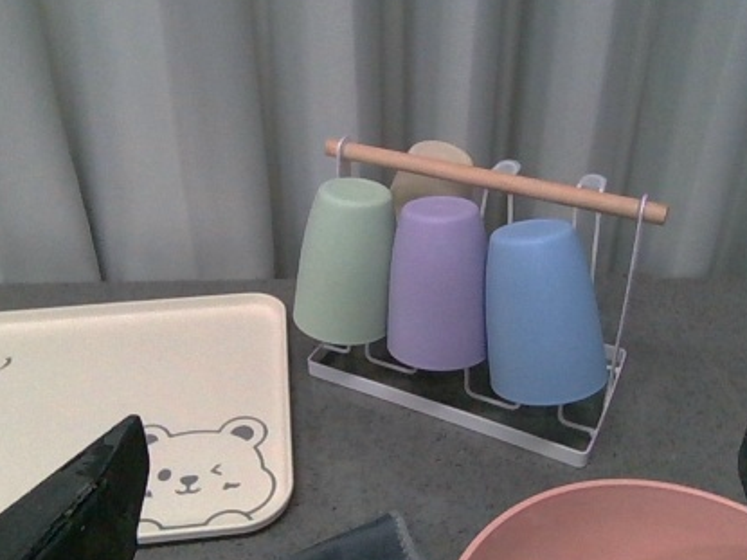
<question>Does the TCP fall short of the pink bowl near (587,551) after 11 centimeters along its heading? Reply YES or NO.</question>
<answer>YES</answer>
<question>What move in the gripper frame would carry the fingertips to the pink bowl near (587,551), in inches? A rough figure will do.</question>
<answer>4 inches right; 9 inches down; 6 inches forward</answer>
